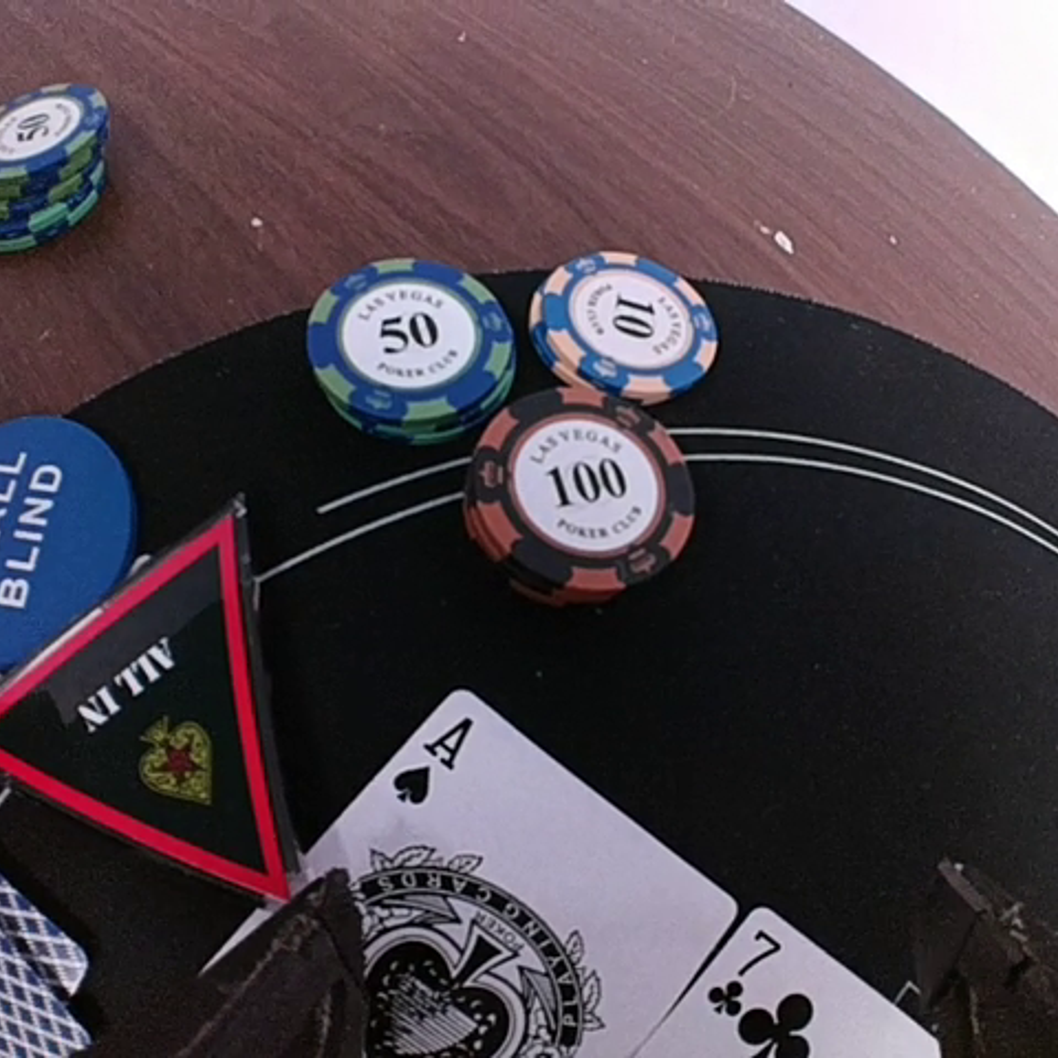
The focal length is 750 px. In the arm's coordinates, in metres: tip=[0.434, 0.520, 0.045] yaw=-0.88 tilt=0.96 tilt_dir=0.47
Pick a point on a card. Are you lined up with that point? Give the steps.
Card: pixel (770, 997)
Spot straight below the gripper: (610, 921)
Offset right in the picture ~ 0.029 m
Offset up in the picture ~ -0.015 m
Picture right, in the arm's axes = (cos(yaw), sin(yaw)) = (cos(-0.88), sin(-0.88)) = (0.637, -0.771)
Picture up, in the arm's axes = (-sin(yaw), cos(yaw)) = (0.771, 0.637)
Move = offset right * picture right + offset up * picture up = 0.029 * (0.637, -0.771) + (-0.015) * (0.771, 0.637) = (0.007, -0.032) m
Goal = tip + move = (0.434, 0.520) + (0.007, -0.032) = (0.441, 0.488) m
Length of the move = sqrt(0.007**2 + (-0.032)**2) = 0.033 m
Lined up (within 0.02 m)? 0.033 >= 0.02, so no
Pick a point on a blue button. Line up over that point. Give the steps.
Blue button: pixel (31, 512)
Spot straight below the gripper: (610, 921)
Offset right in the picture ~ -0.109 m
Offset up in the picture ~ 0.055 m
Picture right, in the arm's axes = (cos(yaw), sin(yaw)) = (cos(-0.88), sin(-0.88)) = (0.637, -0.771)
Picture up, in the arm's axes = (-sin(yaw), cos(yaw)) = (0.771, 0.637)
Move = offset right * picture right + offset up * picture up = -0.109 * (0.637, -0.771) + 0.055 * (0.771, 0.637) = (-0.027, 0.119) m
Goal = tip + move = (0.434, 0.520) + (-0.027, 0.119) = (0.407, 0.639) m
Length of the move = sqrt((-0.027)**2 + 0.119**2) = 0.122 m
Lined up already (within 0.02 m)? 0.122 >= 0.02, so no
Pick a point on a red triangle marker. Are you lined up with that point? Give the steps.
Red triangle marker: pixel (133, 726)
Spot straight below the gripper: (610, 921)
Offset right in the picture ~ -0.077 m
Offset up in the picture ~ 0.022 m
Picture right, in the arm's axes = (cos(yaw), sin(yaw)) = (cos(-0.88), sin(-0.88)) = (0.637, -0.771)
Picture up, in the arm's axes = (-sin(yaw), cos(yaw)) = (0.771, 0.637)
Move = offset right * picture right + offset up * picture up = -0.077 * (0.637, -0.771) + 0.022 * (0.771, 0.637) = (-0.032, 0.073) m
Goal = tip + move = (0.434, 0.520) + (-0.032, 0.073) = (0.402, 0.593) m
Length of the move = sqrt((-0.032)**2 + 0.073**2) = 0.080 m
Lined up (within 0.02 m)? 0.080 >= 0.02, so no
